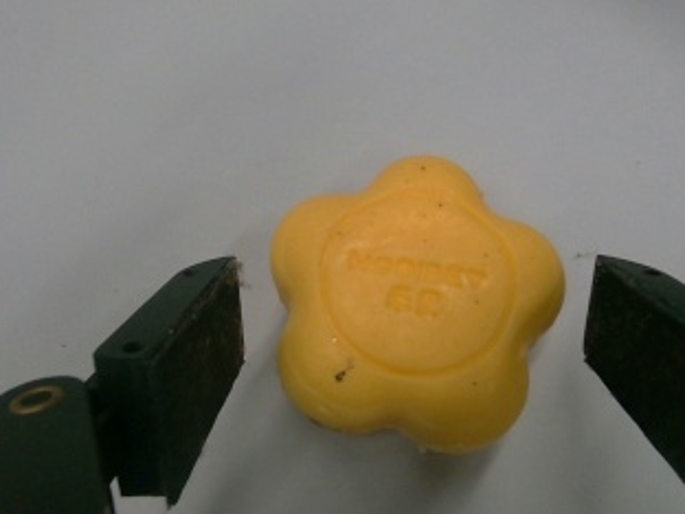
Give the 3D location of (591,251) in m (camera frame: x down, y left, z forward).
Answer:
(-0.002, -0.071, 0.132)

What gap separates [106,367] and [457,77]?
0.14m

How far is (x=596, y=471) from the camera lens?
0.366ft

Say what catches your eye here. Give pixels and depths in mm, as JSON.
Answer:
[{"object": "yellow-orange flower-shaped soap", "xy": [418, 302], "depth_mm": 93}]

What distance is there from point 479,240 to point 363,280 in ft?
0.08

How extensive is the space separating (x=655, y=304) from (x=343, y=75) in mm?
118

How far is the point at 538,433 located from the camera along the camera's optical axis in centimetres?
11.5

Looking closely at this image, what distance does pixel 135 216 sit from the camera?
0.14 m

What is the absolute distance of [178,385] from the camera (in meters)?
0.07

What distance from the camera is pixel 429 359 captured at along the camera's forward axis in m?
0.09

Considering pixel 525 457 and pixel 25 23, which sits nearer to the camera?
pixel 525 457

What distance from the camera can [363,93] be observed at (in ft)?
0.51

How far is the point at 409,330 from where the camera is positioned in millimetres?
91

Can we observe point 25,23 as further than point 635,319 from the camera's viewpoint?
Yes

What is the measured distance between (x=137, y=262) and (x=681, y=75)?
183 mm

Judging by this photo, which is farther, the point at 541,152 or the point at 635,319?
the point at 541,152

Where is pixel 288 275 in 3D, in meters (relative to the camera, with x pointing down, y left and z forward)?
(0.004, 0.011, 0.100)

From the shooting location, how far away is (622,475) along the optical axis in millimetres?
111
